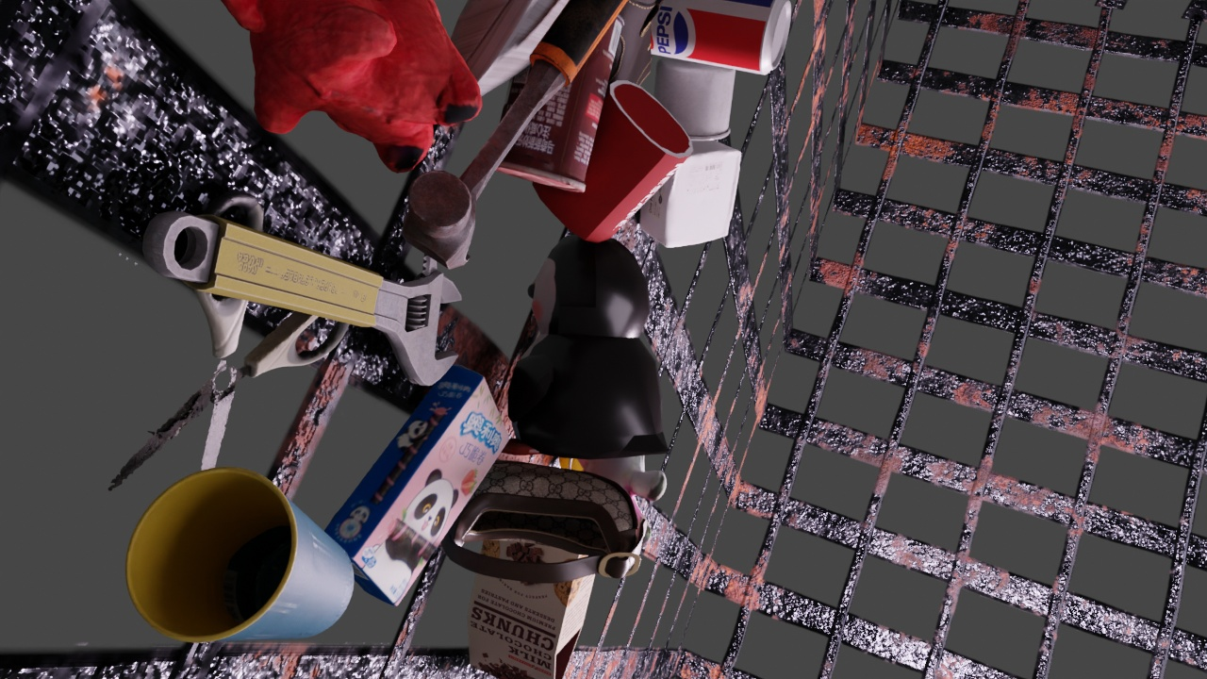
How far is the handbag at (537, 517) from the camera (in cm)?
69.4
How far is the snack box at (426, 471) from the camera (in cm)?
61.3
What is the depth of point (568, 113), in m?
0.569
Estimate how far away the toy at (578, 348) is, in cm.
71.5
